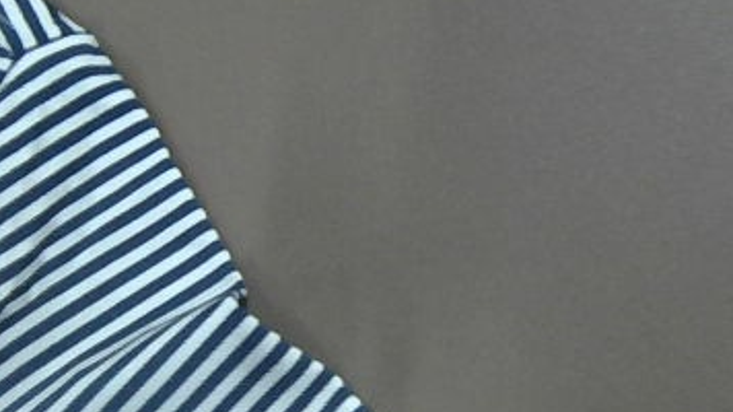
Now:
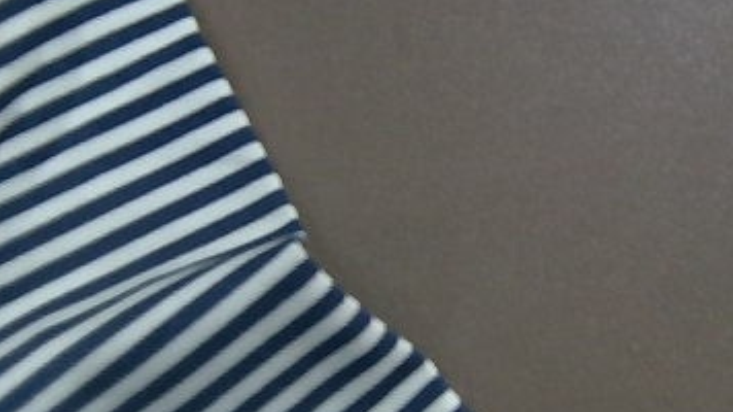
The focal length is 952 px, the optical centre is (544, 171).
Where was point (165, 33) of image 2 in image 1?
[147, 161]
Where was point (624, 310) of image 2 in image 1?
[472, 326]
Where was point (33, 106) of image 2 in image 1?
[65, 219]
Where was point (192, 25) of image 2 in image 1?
[164, 153]
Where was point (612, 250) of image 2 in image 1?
[460, 283]
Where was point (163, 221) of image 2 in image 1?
[152, 291]
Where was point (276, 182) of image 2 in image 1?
[225, 256]
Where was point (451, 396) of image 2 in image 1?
[351, 398]
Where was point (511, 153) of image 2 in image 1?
[385, 219]
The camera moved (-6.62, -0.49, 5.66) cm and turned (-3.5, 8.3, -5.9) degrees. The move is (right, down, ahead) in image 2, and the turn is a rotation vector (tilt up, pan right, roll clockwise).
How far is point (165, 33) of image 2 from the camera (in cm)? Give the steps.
Match in image 1: (147, 161)
Lens distortion: small
Corrected for the turn = (147, 161) rotated by (3.5, -8.3, 5.9) degrees = (-22, 48)
Disparity in x = -22 − 165 = -187 px
Pixels from centre = -22 − 544 = -566 px
Depth = (focal length × move right − pixels from centre × move ahead) / disparity = (952 × (-6.62) − (-566) × 5.66) / (-187) = (-6302.24 − (-3203.56)) / (-187) = -3098.68 / (-187) = 16.6 cm
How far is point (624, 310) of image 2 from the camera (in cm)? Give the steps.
Match in image 1: (472, 326)
Lens distortion: small
Corrected for the turn = (472, 326) rotated by (3.5, -8.3, 5.9) degrees = (319, 254)
Disparity in x = 319 − 624 = -305 px
Pixels from centre = 319 − 544 = -225 px
Depth = (focal length × move right − pixels from centre × move ahead) / disparity = (952 × (-6.62) − (-225) × 5.66) / (-305) = (-6302.24 − (-1273.5)) / (-305) = -5028.74 / (-305) = 16.5 cm
